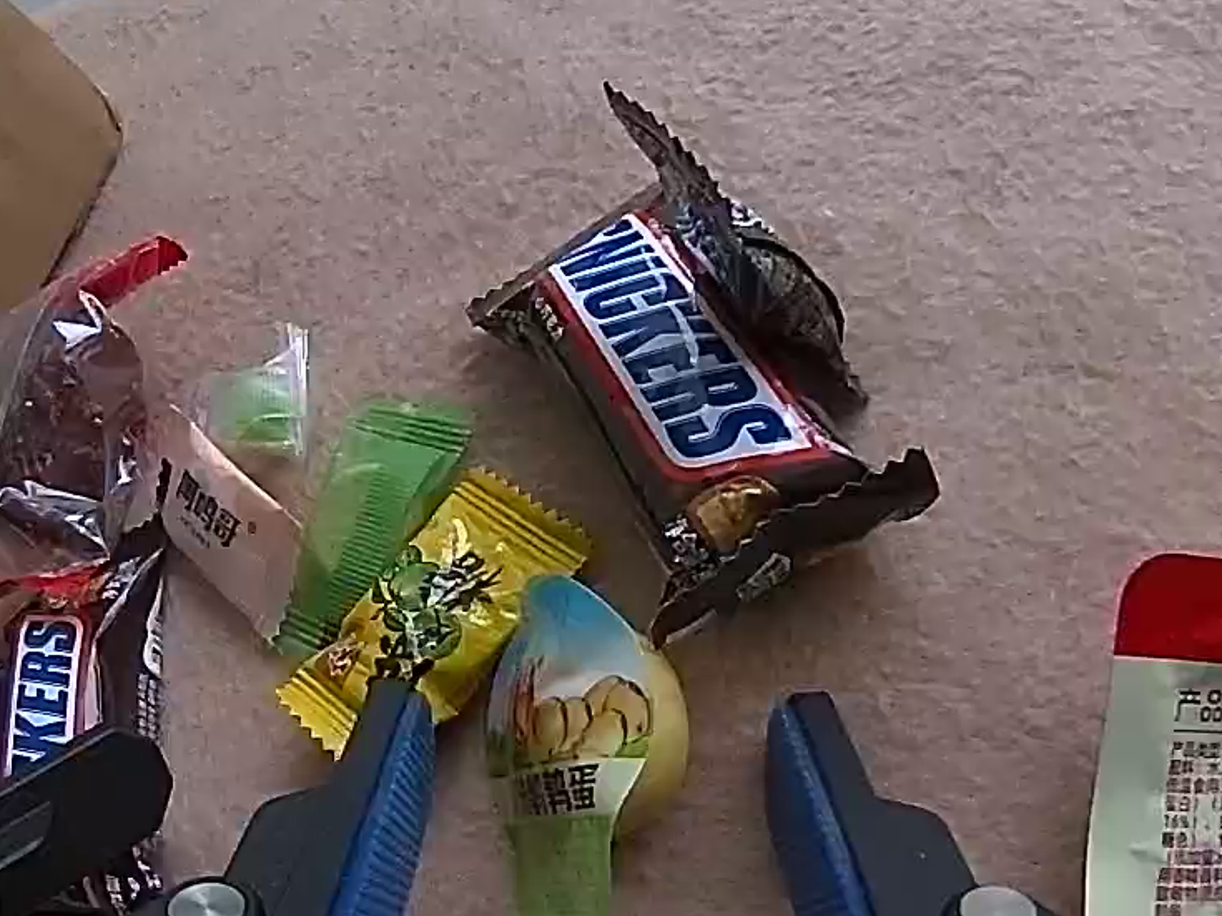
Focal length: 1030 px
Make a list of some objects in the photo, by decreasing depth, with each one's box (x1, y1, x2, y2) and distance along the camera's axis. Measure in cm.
green candy packet: [200, 323, 313, 464], 17.2 cm
green candy packet: [274, 397, 471, 663], 16.5 cm
yellow candy wrapper: [278, 469, 592, 755], 14.3 cm
Snickers candy bar: [471, 186, 938, 643], 12.1 cm

